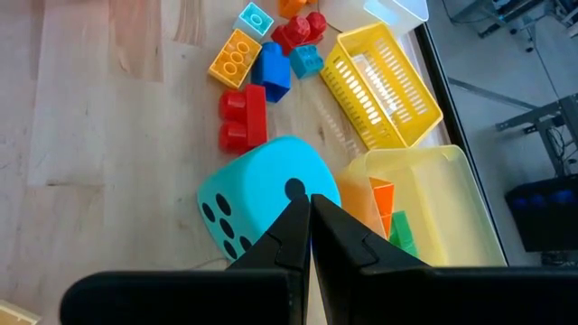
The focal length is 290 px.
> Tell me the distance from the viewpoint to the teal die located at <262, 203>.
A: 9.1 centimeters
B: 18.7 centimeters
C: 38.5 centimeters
B
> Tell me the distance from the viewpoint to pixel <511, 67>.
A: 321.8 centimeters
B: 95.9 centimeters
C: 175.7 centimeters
A
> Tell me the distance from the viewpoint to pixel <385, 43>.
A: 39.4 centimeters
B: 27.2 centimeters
A
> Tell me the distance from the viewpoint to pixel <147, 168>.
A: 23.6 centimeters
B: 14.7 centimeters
A
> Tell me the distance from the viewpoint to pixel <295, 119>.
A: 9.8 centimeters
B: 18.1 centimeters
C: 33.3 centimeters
C
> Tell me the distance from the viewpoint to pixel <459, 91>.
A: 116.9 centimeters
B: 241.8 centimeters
B
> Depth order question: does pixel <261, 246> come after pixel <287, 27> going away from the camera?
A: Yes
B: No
B
